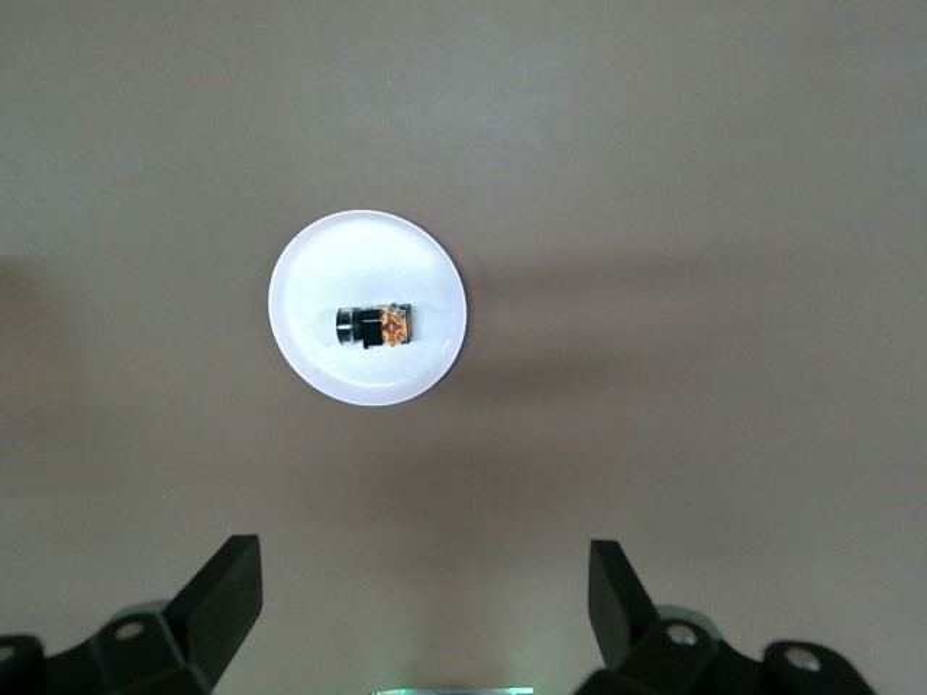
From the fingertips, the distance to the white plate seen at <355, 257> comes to 385 mm.
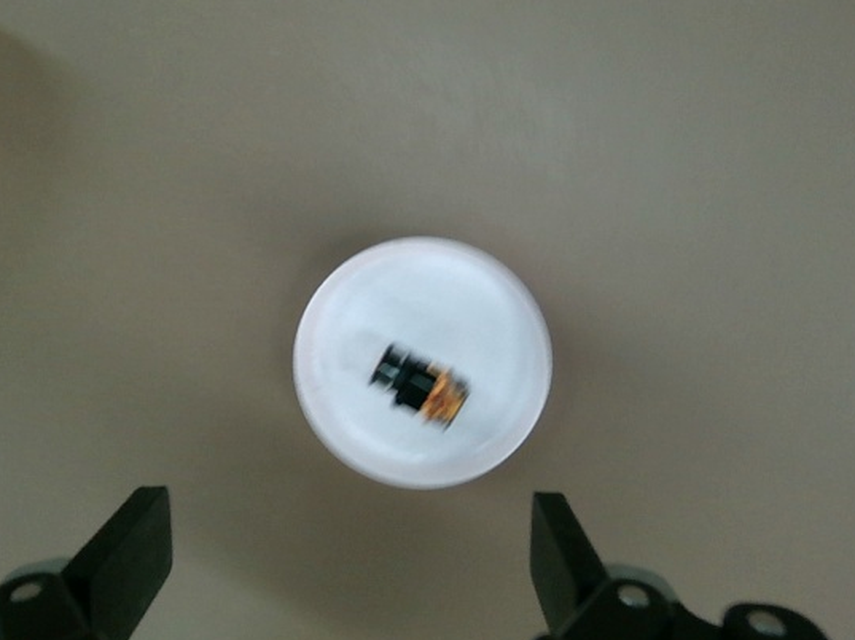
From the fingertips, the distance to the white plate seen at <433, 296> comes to 284 mm.
